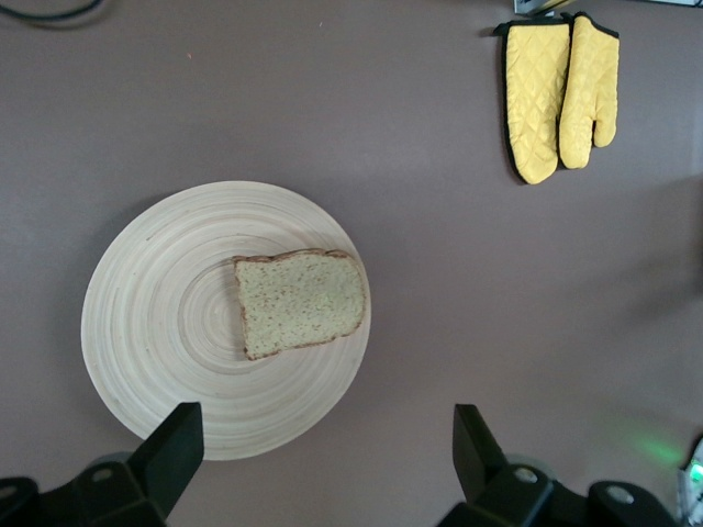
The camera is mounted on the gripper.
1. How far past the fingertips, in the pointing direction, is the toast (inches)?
About 12.7 in along the axis.
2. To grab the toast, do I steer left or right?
That's left.
